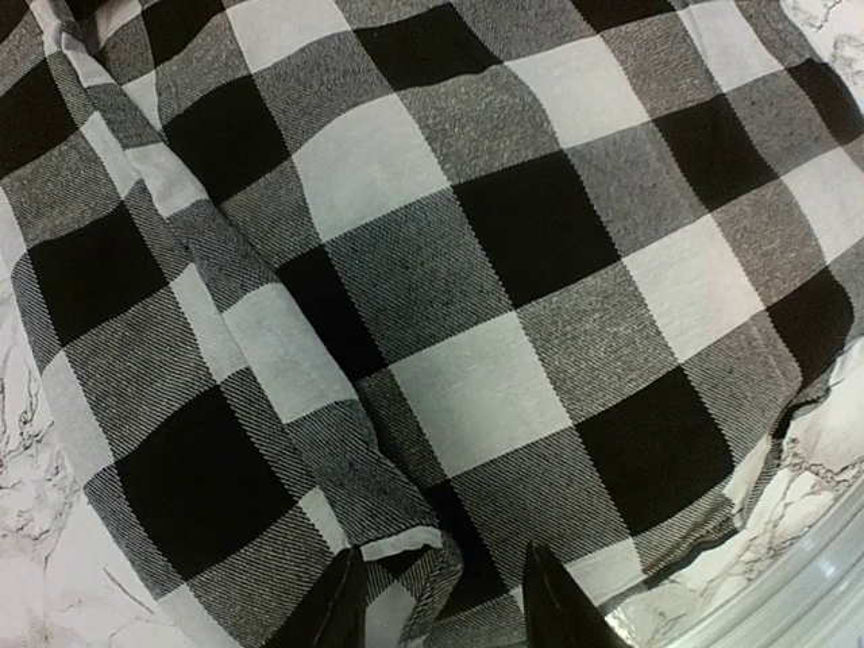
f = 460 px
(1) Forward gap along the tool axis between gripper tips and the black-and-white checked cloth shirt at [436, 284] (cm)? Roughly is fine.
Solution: 6 cm in the pointing direction.
